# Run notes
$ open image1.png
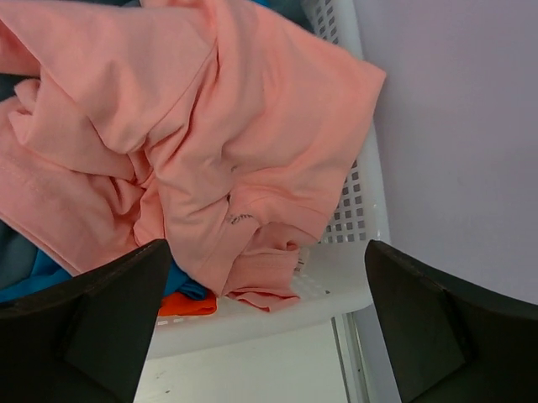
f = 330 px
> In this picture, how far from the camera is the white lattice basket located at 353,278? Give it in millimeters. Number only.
285
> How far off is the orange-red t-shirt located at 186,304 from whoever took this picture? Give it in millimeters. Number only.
232
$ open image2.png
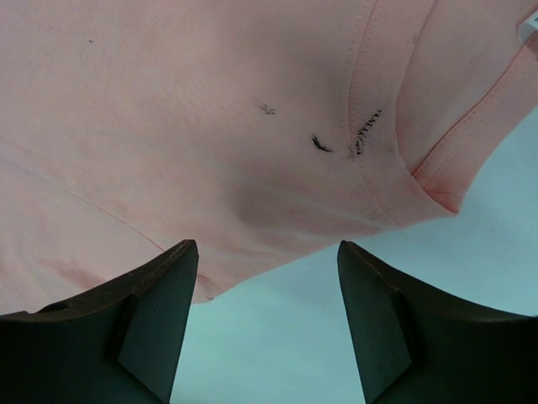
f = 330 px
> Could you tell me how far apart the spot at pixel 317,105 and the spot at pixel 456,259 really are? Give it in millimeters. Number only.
130
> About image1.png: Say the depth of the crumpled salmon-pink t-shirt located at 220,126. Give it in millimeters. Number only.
210
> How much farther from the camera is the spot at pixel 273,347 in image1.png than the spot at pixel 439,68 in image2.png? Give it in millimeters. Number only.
194
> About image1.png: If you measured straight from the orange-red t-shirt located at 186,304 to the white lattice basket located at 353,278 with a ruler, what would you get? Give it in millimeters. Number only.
142
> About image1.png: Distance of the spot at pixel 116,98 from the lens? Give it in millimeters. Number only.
178
